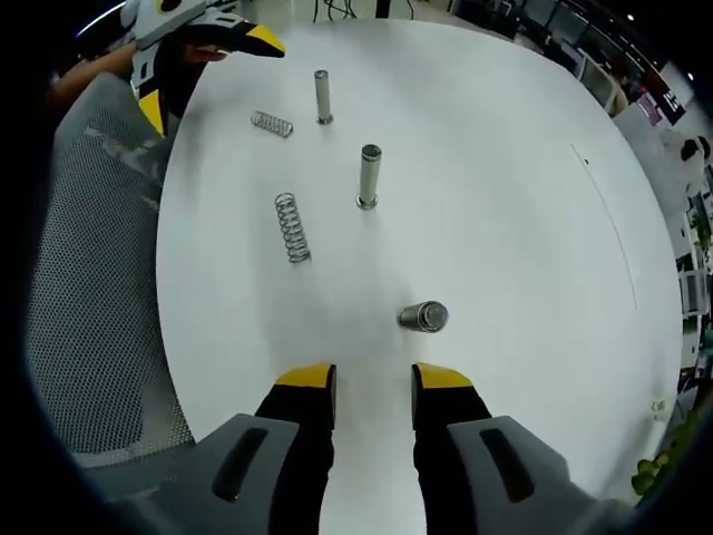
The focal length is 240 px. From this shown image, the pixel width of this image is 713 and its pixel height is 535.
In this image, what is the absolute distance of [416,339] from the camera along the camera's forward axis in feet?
0.51

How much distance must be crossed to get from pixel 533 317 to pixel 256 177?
270 mm

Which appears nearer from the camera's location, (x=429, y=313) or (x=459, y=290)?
(x=429, y=313)

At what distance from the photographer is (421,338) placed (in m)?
0.15

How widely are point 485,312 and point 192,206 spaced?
0.27 metres

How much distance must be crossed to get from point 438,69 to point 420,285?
1.083 feet

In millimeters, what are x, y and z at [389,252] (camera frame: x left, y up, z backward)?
(-17, 9, -170)

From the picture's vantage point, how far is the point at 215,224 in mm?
170

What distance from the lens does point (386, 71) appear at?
24.0cm

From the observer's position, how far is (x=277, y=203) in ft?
0.58

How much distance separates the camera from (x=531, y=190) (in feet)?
0.65

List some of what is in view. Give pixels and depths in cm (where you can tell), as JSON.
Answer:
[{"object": "grey mesh chair", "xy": [90, 290]}, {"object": "sprung pin", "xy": [423, 318], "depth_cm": 11.0}]

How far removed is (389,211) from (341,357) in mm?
113

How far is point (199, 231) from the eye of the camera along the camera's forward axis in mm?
168

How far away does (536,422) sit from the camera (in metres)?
0.14

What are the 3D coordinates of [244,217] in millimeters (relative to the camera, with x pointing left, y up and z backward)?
(99, 38, -173)

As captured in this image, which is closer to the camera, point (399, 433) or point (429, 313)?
point (429, 313)

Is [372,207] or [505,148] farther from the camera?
[505,148]
